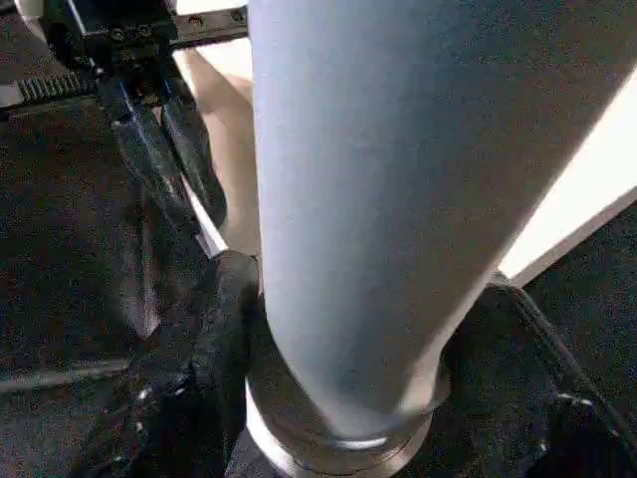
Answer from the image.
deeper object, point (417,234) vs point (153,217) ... Point (153,217).
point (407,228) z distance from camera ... 50mm.
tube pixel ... (378,199)
